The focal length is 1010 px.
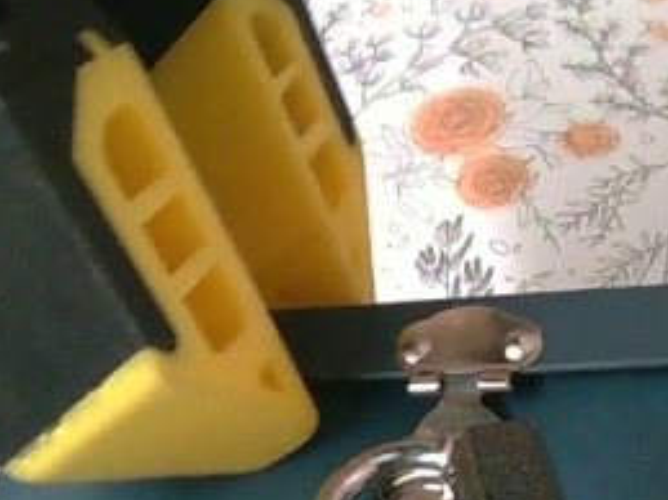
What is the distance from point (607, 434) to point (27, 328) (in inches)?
3.04

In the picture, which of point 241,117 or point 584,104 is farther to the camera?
point 584,104

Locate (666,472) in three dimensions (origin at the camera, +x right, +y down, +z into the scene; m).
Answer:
(0.045, 0.030, 0.130)

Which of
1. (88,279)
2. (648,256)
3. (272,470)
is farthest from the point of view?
(648,256)

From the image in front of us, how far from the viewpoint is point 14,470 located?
0.452 ft

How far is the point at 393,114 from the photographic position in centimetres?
41.7

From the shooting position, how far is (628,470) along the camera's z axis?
5.21 inches

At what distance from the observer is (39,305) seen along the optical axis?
122mm

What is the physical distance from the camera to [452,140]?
394 mm

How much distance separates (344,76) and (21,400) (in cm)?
33.2

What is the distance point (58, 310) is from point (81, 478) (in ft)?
0.099

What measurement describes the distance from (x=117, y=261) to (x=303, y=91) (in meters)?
0.063

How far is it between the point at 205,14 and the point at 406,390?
0.215ft

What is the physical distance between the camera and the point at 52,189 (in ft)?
0.373

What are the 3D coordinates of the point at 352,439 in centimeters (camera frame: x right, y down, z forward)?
(0.3, 2.8, 14.9)

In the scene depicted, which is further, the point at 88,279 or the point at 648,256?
the point at 648,256

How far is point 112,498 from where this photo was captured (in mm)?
158

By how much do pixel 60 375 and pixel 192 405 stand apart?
1.6cm

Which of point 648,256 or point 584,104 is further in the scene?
point 584,104

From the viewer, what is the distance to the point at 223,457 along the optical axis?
14.5 centimetres

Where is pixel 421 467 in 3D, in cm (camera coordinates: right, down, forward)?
(1.2, 3.0, 13.6)

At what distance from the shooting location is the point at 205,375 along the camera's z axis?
0.423ft

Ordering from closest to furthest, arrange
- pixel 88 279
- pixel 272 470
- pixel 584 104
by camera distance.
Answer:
pixel 88 279 → pixel 272 470 → pixel 584 104
